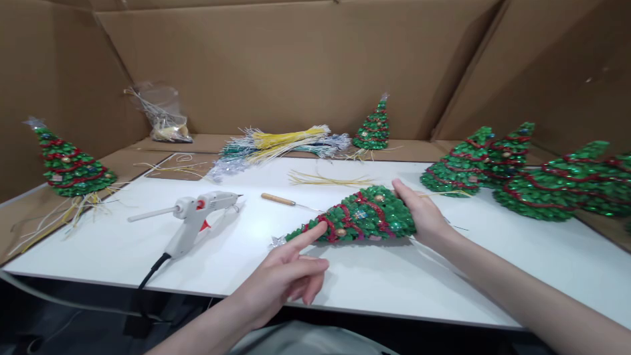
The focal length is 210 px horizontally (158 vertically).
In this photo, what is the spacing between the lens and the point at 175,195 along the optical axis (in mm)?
400

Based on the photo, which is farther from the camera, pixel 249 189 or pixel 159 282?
pixel 249 189

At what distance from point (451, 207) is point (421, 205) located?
0.603 feet

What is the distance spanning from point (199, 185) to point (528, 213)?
0.614 metres

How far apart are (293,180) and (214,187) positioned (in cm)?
17.6

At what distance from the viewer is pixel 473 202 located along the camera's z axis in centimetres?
44.8

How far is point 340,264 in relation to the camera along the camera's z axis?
0.304 meters

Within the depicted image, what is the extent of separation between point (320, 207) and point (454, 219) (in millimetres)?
223

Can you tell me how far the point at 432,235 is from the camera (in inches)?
11.24

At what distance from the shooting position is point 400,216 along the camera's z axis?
29.6 cm

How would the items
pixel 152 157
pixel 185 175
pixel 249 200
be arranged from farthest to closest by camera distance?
1. pixel 152 157
2. pixel 185 175
3. pixel 249 200

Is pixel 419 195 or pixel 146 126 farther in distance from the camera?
pixel 146 126

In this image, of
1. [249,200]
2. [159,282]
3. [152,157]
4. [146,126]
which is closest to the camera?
[159,282]

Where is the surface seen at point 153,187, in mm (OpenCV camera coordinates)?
(-349, 31, 411)

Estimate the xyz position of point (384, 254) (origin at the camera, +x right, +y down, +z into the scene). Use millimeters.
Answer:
(94, 142, 326)

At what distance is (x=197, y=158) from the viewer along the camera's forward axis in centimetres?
52.2

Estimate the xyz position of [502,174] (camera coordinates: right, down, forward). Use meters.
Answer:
(0.367, -0.011, 0.476)

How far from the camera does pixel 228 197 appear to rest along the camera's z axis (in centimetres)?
32.7

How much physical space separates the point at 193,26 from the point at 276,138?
36.04 inches

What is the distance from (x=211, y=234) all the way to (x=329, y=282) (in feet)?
0.636

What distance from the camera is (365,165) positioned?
0.546 metres

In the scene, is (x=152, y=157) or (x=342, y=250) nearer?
(x=342, y=250)

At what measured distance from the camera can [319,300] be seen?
0.263 m
